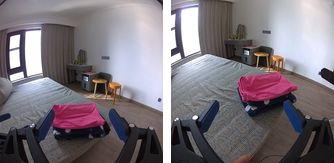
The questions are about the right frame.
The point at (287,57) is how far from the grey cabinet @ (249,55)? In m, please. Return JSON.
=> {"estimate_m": 1.02}
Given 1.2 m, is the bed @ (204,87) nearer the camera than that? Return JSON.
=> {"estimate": true}
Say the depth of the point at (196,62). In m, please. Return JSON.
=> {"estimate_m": 1.03}
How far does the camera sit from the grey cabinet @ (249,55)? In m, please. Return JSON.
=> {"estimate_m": 2.00}
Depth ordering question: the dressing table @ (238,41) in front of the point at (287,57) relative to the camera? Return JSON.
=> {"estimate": false}
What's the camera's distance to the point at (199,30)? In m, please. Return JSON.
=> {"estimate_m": 1.43}
